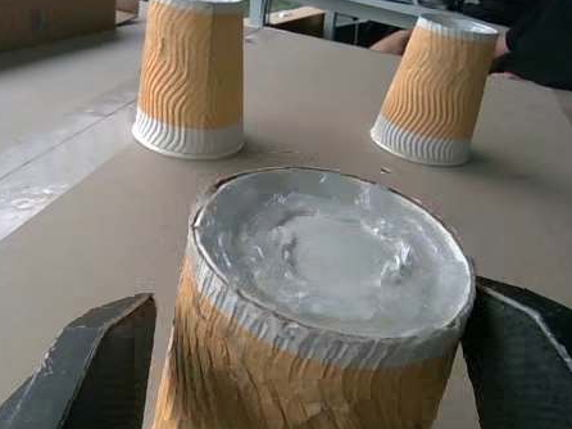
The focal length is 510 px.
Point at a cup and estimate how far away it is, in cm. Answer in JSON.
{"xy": [309, 393], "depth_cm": 7.5}
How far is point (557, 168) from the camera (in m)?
0.36
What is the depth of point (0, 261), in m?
0.20
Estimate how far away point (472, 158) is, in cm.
35.6
